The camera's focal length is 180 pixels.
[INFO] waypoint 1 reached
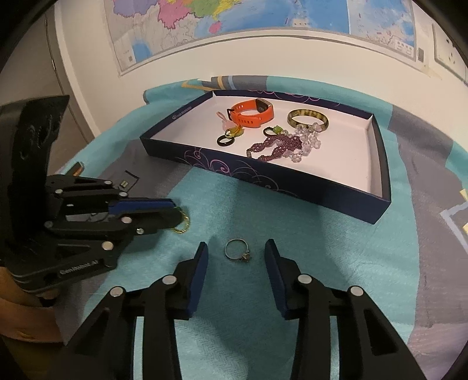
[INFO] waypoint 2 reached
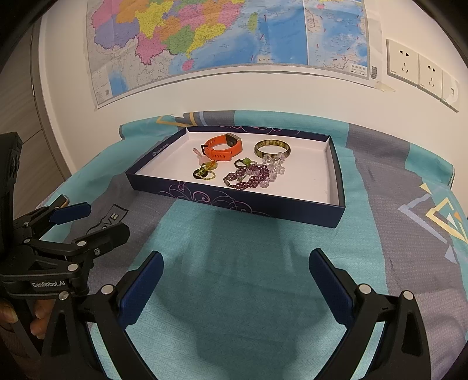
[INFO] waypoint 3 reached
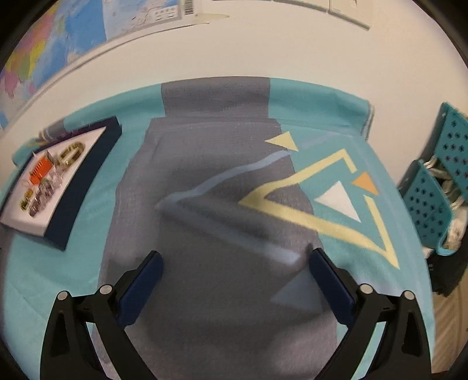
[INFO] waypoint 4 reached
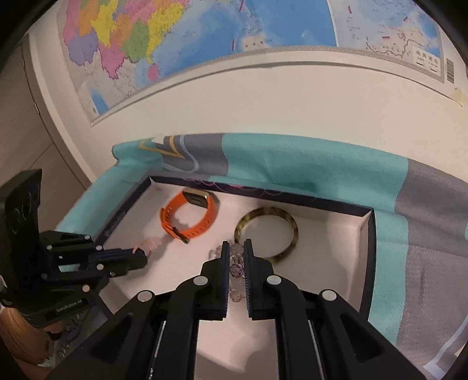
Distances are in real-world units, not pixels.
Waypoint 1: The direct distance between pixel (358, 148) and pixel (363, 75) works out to 6.9 inches.
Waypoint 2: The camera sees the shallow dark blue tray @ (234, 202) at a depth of 7.6 inches.
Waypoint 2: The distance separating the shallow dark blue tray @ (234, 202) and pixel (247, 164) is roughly 3.5 inches.
